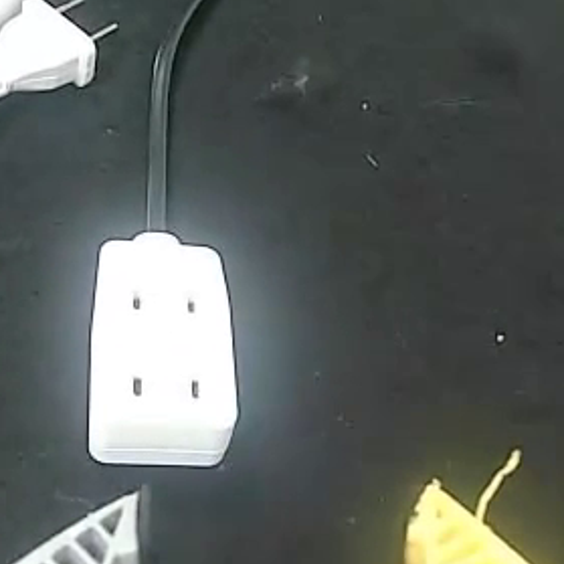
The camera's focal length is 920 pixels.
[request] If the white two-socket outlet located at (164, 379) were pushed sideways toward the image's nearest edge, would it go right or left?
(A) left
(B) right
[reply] (A) left
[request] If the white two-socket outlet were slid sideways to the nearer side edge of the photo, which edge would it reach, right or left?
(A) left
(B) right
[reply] (A) left
